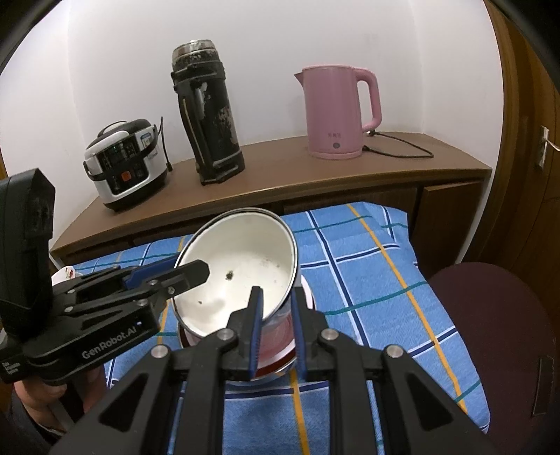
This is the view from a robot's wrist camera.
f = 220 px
Point (314, 237) closer than point (351, 311)? Yes or no?
No
Report the depth value at point (246, 68). Report lengths in cm.
52.9 cm
More than 6 cm between the camera and point (277, 365)? Yes or no?
Yes
i need the depth for point (373, 212)
Report lengths in cm.
36.6 cm
Which would the camera see as farther away: point (100, 212) or point (118, 302)?
Point (100, 212)
Using depth, how far is point (246, 68) from point (373, 212)? Report lengths in cm.
60.1 cm
How much is the distance from point (118, 302) to point (351, 311)? Report lengths in cm.
22.4 cm
